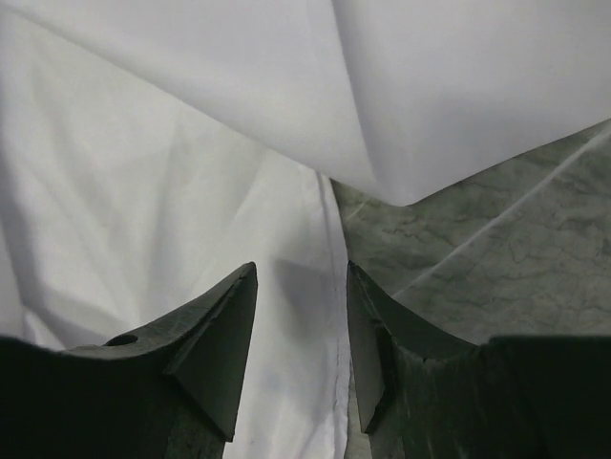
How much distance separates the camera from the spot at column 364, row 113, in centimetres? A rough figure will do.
14 centimetres
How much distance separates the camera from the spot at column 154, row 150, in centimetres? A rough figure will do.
16 centimetres
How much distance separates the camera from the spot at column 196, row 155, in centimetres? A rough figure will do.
16 centimetres
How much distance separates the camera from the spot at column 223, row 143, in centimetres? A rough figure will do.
15 centimetres
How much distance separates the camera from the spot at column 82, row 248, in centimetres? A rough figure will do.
18 centimetres
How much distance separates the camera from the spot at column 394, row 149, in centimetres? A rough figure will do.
14 centimetres
